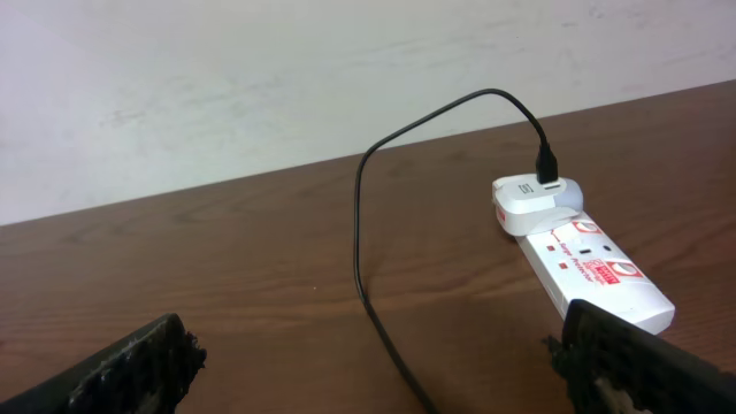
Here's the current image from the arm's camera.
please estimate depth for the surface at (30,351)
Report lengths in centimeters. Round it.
~38 centimetres

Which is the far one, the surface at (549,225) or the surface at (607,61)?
the surface at (607,61)

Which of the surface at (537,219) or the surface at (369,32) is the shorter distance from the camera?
the surface at (537,219)

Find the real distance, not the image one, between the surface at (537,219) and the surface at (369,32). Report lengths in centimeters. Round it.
~36 centimetres

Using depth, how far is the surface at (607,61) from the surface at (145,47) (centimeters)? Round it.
~68 centimetres

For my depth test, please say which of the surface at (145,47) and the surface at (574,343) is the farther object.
the surface at (145,47)

